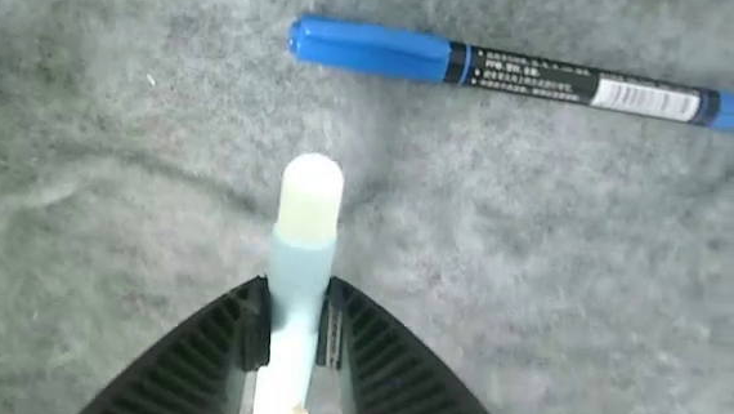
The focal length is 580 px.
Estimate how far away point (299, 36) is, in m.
0.152
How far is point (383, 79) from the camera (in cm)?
16.3
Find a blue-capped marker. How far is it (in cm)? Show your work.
Pixel: (368, 48)
Edges: (509, 91), (516, 53)
Span in pixels = sqrt((516 - 509)**2 + (91 - 53)**2) = 39 px
True span ~ 1.0 cm
Depth = focal length * true span / span in pixels = 580 * 1.0 / 39 = 14.9 cm
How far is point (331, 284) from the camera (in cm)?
13.3
